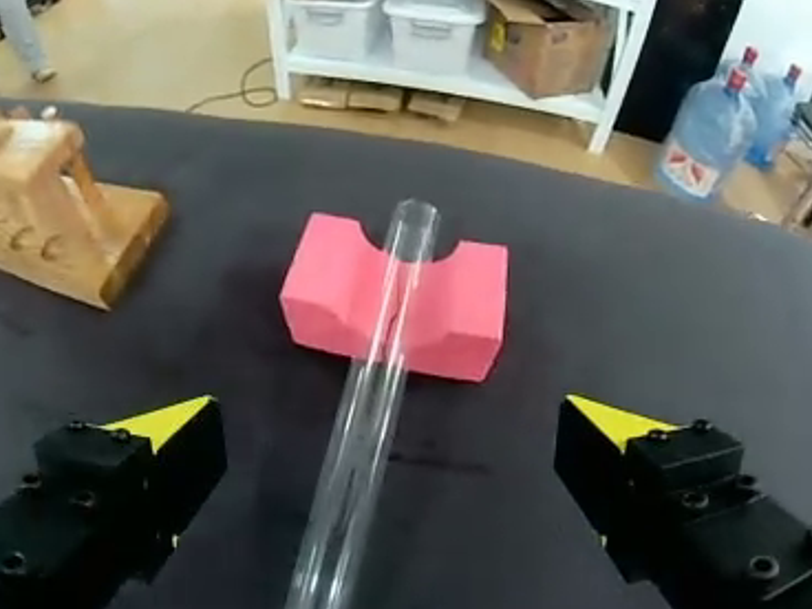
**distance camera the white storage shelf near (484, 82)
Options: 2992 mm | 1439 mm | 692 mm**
1439 mm

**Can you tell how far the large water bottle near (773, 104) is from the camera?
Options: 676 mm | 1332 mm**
1332 mm

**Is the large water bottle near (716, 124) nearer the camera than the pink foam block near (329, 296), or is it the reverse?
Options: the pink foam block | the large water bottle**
the pink foam block

